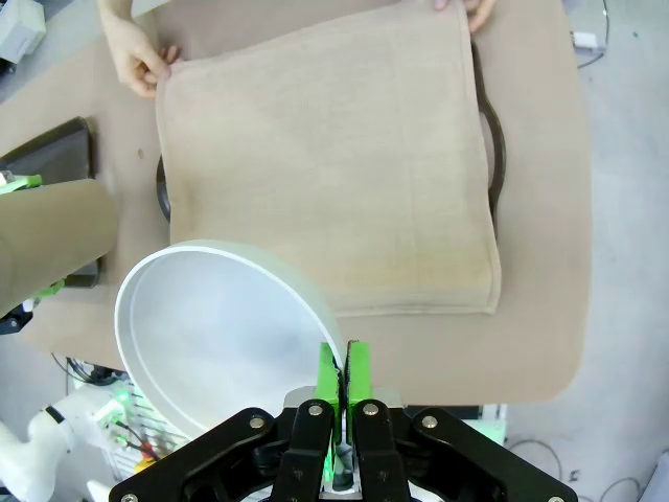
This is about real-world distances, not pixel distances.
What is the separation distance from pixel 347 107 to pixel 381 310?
237 mm

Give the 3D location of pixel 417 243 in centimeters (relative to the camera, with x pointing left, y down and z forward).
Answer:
(-8.9, -1.6, 41.0)

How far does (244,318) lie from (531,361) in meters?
0.382

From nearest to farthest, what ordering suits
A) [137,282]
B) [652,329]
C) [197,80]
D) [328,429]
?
[328,429], [137,282], [197,80], [652,329]

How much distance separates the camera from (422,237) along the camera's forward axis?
40.8 cm

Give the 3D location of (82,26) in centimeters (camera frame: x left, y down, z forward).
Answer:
(148.8, -135.4, 155.5)

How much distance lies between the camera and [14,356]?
2.205 m

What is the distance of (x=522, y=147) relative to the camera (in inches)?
14.64

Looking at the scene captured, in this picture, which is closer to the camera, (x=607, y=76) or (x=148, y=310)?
(x=148, y=310)

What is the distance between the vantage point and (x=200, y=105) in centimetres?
44.0

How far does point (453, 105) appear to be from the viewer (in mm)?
374

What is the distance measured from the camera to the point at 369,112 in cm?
40.0

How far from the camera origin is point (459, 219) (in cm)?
39.4

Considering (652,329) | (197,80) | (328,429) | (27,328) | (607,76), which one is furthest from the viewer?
(652,329)

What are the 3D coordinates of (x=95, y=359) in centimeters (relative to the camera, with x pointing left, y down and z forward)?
(46.0, 19.3, 60.7)

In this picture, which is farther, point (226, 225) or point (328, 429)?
point (226, 225)

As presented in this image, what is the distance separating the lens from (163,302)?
0.538 feet

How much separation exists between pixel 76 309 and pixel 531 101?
793 millimetres

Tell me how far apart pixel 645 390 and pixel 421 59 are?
164.5cm

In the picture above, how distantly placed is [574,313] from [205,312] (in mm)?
409

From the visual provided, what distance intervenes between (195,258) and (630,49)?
5.280 ft

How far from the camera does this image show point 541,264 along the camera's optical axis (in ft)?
1.275
